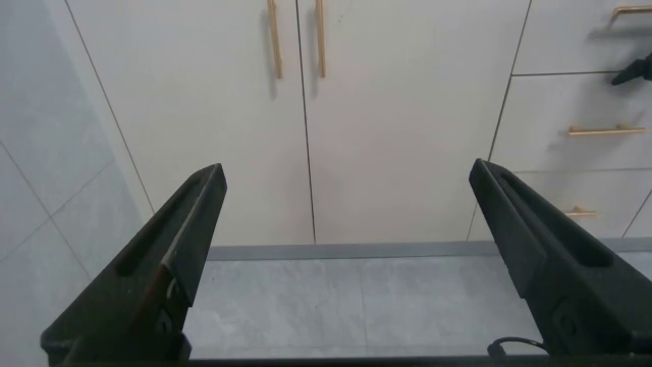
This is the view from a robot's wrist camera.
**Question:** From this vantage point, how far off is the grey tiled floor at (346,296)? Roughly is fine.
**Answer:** 90 cm

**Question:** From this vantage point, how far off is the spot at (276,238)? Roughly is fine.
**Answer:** 89 cm

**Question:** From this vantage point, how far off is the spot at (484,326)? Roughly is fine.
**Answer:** 81 cm

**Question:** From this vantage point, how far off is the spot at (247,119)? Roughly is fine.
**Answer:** 68 cm

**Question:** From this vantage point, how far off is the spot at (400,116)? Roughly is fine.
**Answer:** 68 cm

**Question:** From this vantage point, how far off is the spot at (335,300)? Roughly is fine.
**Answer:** 89 cm

